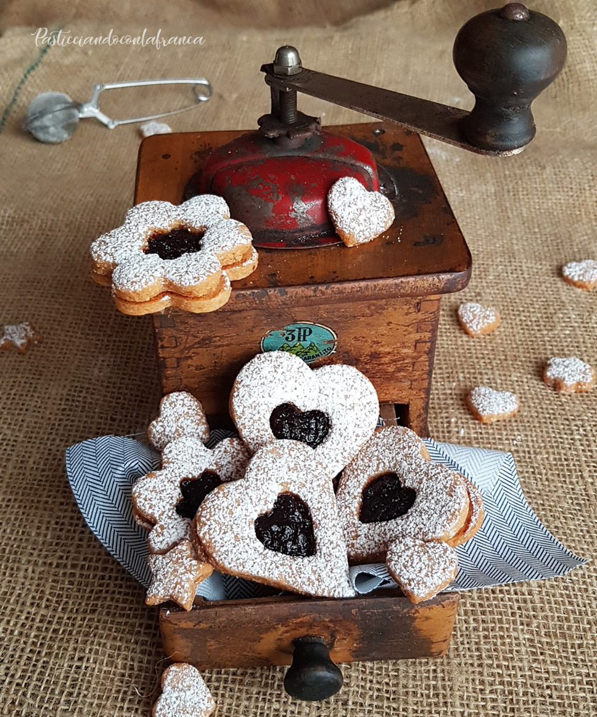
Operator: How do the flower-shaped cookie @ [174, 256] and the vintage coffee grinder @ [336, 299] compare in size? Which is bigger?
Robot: my pick is the vintage coffee grinder
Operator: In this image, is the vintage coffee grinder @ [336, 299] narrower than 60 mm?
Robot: No.
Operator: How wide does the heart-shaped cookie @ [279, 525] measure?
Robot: About 57 mm, judging by the image.
